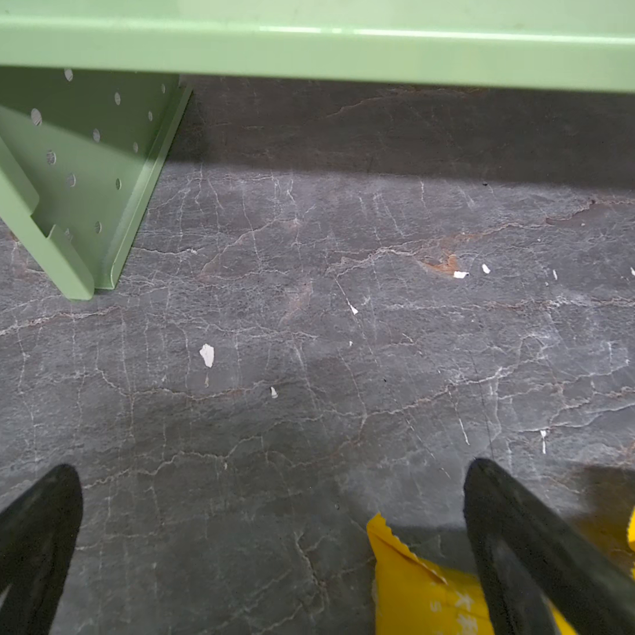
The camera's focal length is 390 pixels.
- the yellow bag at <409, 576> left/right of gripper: Right
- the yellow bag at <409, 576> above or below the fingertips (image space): Below
